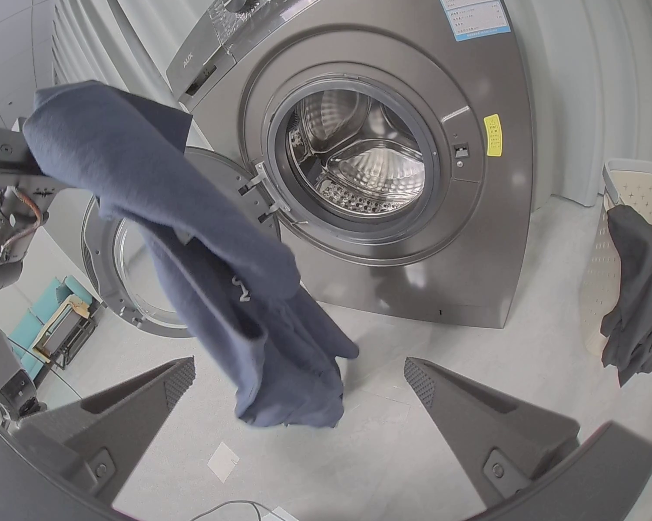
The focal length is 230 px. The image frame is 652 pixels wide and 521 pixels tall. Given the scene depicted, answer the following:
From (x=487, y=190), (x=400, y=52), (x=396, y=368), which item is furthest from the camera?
(x=396, y=368)

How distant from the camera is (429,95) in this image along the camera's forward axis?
0.236 m

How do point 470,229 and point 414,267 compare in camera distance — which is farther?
point 414,267

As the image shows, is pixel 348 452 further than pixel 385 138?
No

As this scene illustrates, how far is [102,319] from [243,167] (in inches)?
105.64

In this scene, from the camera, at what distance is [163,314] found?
412mm

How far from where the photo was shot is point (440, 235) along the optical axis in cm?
38.6

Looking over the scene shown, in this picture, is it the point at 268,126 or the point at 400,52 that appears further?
the point at 268,126

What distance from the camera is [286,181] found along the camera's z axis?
0.465m

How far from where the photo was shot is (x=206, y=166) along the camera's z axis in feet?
1.254

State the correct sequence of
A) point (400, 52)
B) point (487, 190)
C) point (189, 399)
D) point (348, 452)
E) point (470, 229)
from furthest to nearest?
point (189, 399)
point (348, 452)
point (470, 229)
point (487, 190)
point (400, 52)

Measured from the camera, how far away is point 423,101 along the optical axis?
0.804ft

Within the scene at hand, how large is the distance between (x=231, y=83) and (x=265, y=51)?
0.324ft

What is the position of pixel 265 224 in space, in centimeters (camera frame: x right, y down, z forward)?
(-13.5, -8.2, 49.1)

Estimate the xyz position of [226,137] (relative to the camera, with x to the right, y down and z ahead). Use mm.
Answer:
(-210, -268, 418)

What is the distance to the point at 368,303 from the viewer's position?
2.146 ft

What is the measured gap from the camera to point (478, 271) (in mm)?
395

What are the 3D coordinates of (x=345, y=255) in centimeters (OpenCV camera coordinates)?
(4.7, -1.1, 54.3)

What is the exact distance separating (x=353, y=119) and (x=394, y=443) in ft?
2.633

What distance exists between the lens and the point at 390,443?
419mm

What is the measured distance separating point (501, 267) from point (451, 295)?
5.35 inches

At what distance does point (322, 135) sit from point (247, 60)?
0.393 metres

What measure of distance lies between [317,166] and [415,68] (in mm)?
500
